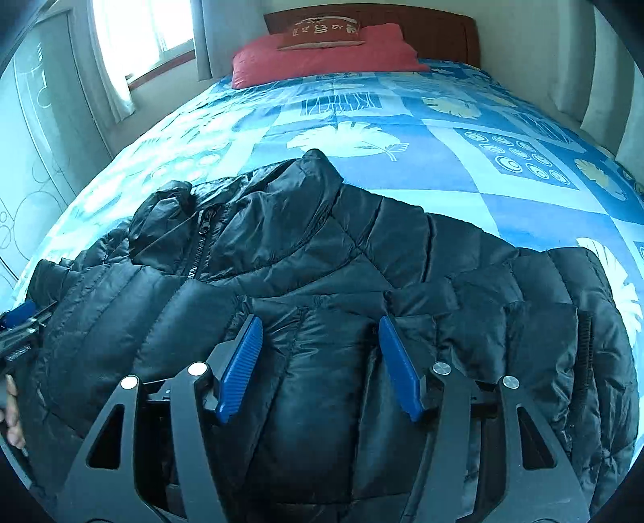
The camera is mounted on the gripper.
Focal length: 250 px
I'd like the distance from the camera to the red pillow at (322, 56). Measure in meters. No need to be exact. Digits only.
0.73
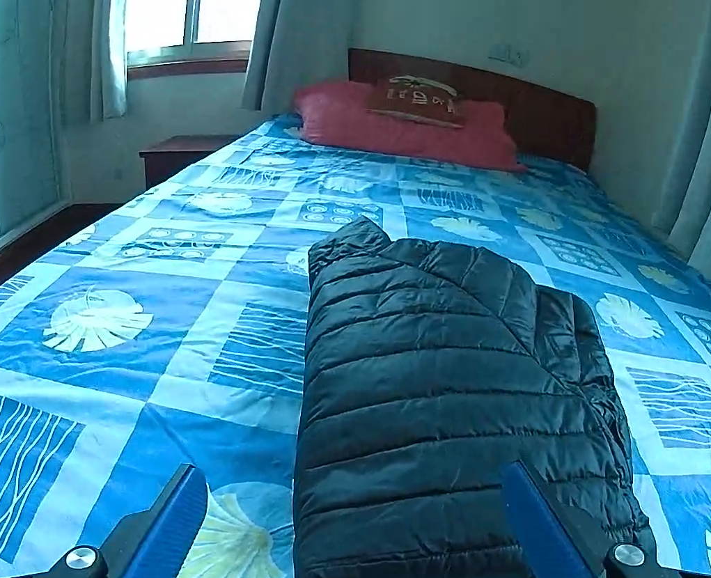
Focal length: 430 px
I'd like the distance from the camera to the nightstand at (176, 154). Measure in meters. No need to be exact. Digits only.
1.70
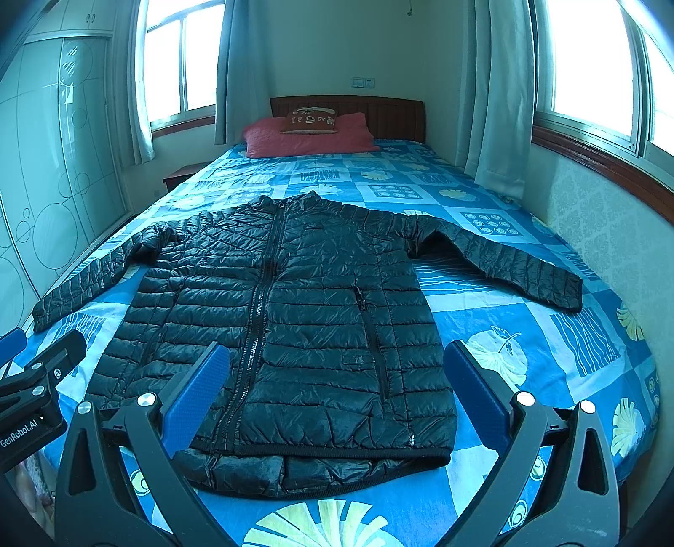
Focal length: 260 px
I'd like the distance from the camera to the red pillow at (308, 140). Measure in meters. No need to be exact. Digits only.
1.44
